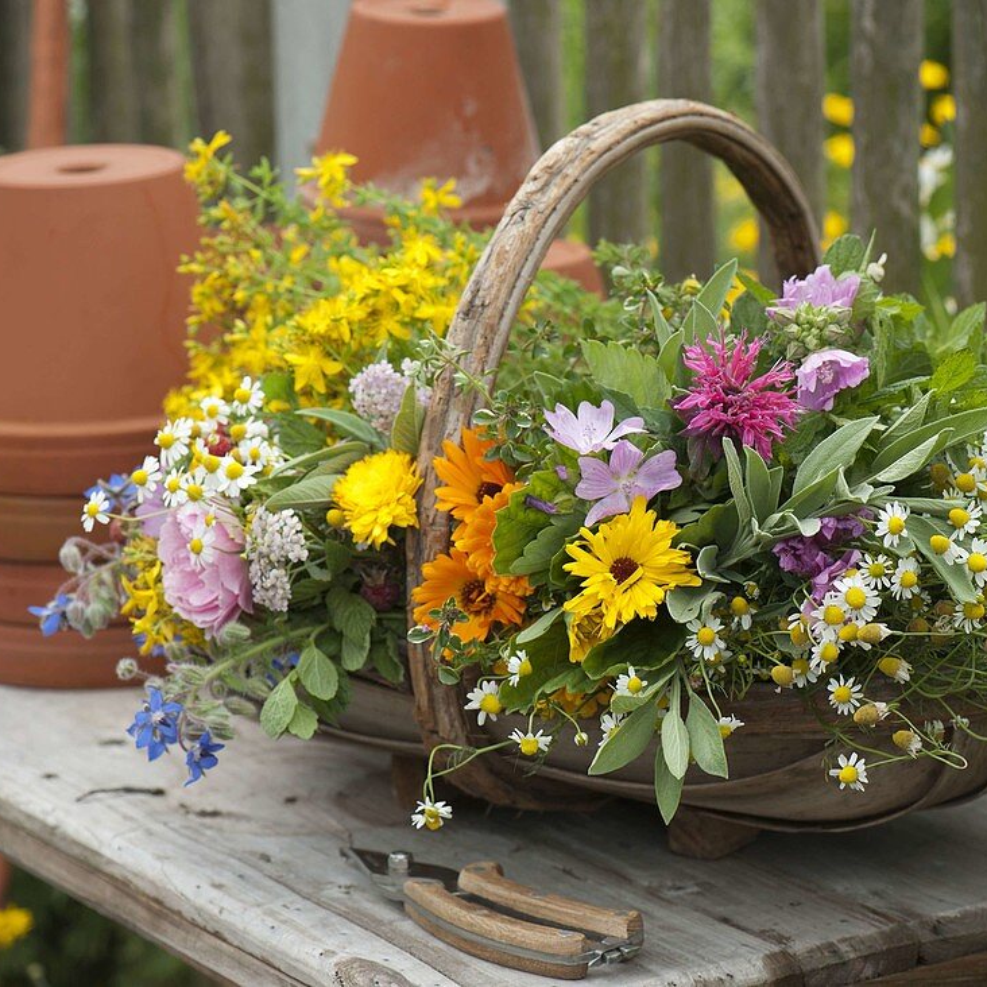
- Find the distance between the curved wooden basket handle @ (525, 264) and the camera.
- 1525 millimeters
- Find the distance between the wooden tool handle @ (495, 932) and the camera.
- 1487 millimeters
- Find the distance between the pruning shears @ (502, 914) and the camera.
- 1510 millimeters
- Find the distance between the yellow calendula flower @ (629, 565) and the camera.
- 1435 millimeters
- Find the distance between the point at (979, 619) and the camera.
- 1445 millimeters
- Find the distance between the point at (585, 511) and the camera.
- 1464 millimeters
